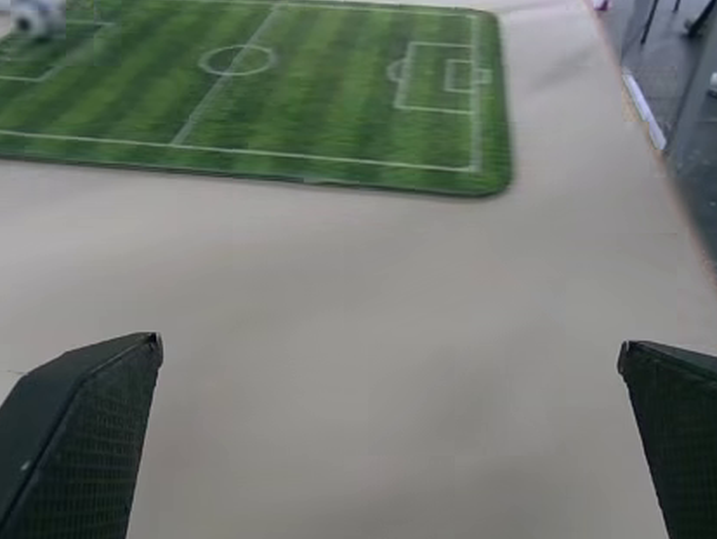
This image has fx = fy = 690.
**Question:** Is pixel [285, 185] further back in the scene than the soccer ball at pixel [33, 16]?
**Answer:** No

